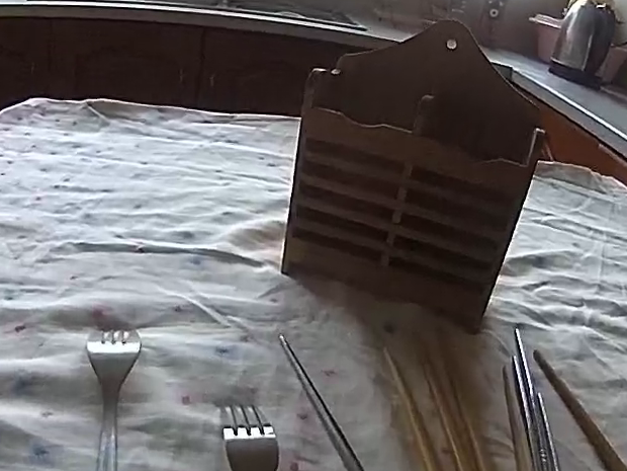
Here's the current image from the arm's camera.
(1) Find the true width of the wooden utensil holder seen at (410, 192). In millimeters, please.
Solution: 145
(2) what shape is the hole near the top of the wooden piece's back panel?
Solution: the hole is round.
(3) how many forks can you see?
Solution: two forks
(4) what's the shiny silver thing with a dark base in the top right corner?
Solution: it looks like an electric kettle.
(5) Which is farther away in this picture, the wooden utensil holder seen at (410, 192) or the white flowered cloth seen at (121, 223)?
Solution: white flowered cloth
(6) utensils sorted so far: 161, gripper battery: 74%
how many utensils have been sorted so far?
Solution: 161 utensils have been sorted so far.
